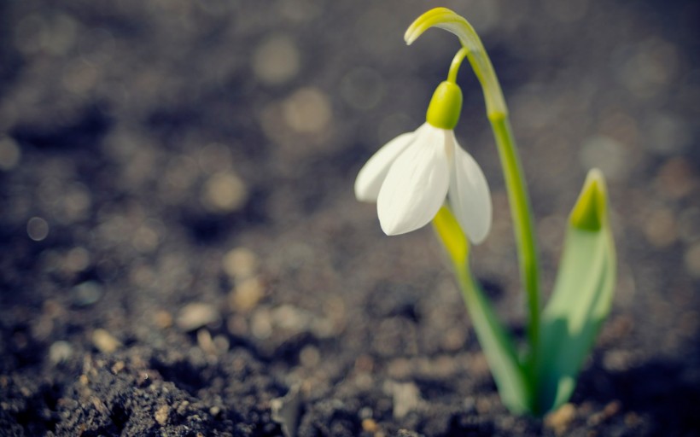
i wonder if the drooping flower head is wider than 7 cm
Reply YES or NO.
NO
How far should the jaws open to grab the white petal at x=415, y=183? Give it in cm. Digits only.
1.2
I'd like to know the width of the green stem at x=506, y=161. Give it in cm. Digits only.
0.3
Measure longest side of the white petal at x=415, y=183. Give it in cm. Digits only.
2.2
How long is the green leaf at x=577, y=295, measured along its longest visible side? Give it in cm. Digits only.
5.6
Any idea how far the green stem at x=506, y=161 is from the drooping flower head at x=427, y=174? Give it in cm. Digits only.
2.2
